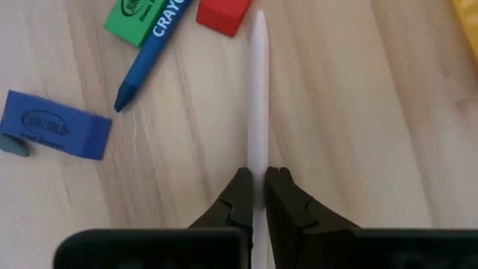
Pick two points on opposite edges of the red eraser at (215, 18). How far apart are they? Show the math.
Actual size ≈ 2.1 cm
Edges: (196, 18), (242, 18)
Size in pixels = 242 - 196 = 46 px
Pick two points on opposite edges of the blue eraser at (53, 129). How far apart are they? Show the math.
Actual size ≈ 2.1 cm
Edges: (49, 146), (61, 103)
Size in pixels = √((61 - 49)² + (146 - 103)²) = 45 px
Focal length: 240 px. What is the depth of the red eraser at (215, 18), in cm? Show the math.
Distance from the camera = focal length · actual size / size in pixels = 240 · 2.1 / 46 = 11.0 cm
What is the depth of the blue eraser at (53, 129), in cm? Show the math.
Distance from the camera = focal length · actual size / size in pixels = 240 · 2.1 / 45 = 11.2 cm
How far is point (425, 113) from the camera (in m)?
0.108
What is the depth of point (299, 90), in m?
0.112
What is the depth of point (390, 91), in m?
0.109
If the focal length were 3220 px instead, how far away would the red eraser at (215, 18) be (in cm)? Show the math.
Distance from the camera = focal length · actual size / size in pixels = 3220 · 2.1 / 46 = 147.0 cm
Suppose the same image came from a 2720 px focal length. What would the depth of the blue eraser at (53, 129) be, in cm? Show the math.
Distance from the camera = focal length · actual size / size in pixels = 2720 · 2.1 / 45 = 126.9 cm
